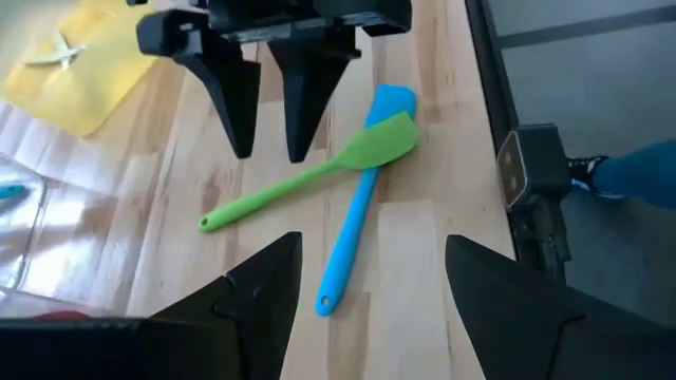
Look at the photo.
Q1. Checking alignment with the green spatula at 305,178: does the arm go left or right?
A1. Left

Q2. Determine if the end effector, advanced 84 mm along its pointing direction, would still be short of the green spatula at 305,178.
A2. Yes

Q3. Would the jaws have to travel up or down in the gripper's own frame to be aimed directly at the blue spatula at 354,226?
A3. Down

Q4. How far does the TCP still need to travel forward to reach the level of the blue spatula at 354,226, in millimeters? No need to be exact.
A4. 150 mm

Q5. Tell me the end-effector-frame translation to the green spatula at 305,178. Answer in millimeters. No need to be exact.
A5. Left 41 mm, down 36 mm, forward 192 mm

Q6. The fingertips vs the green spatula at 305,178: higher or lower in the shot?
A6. Lower

